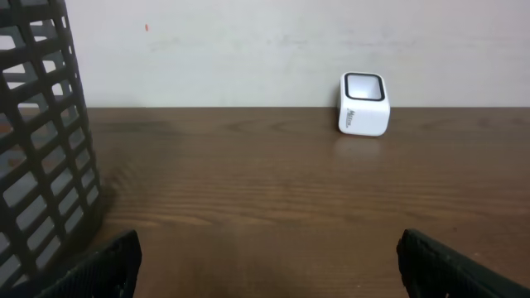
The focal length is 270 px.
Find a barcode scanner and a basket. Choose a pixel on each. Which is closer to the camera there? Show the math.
Barcode scanner: pixel (363, 104), depth ≈ 48.8 cm
Basket: pixel (41, 149), depth ≈ 20.3 cm
Compare the depths: 20.3 < 48.8
Closer to the camera: basket
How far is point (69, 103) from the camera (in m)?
0.233
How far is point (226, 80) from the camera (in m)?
0.592
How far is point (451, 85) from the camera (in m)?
0.614
